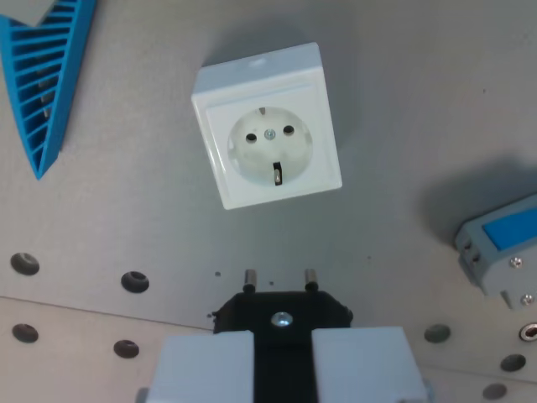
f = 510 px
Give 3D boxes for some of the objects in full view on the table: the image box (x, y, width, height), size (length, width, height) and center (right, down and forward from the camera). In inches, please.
- white power socket: [192, 44, 149, 165]; [2.4, 2.3, 2.0]; [0.0, -1.6, 10.2] in

